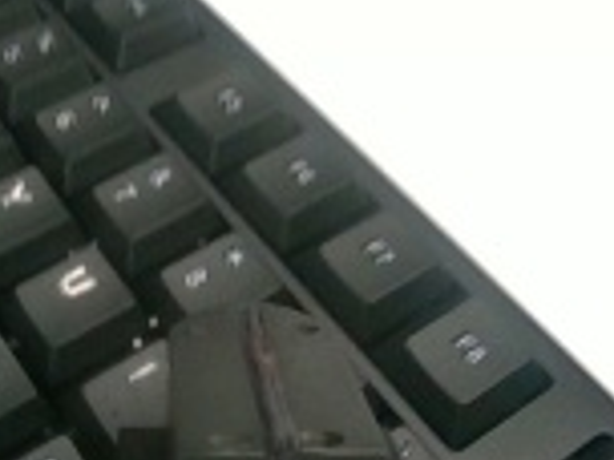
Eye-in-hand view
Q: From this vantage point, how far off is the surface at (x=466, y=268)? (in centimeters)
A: Around 13.7 centimeters.
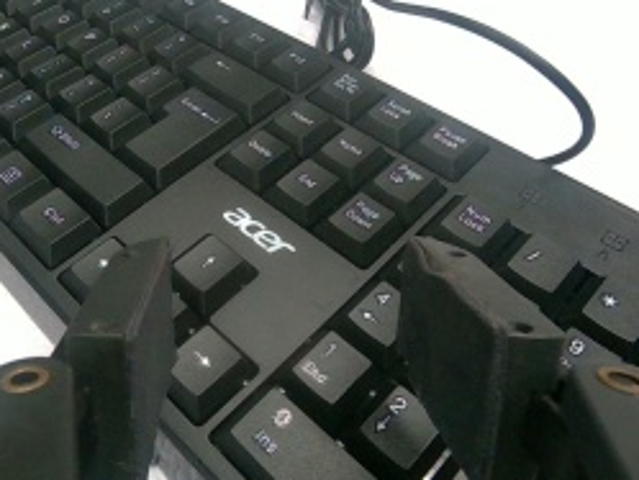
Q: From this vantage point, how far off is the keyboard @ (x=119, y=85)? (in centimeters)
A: Around 18.4 centimeters.
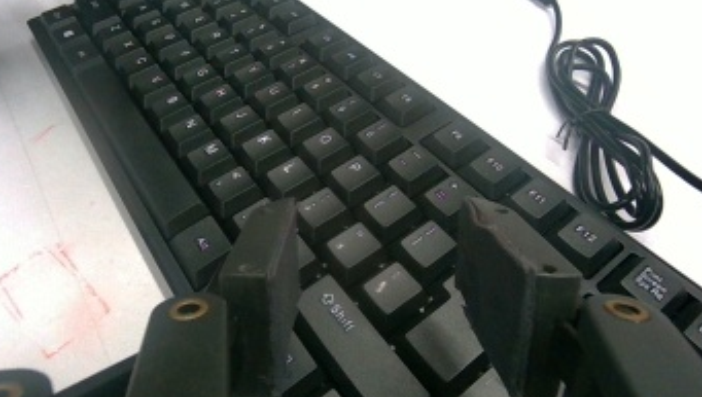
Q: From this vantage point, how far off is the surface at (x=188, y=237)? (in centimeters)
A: Around 14.6 centimeters.
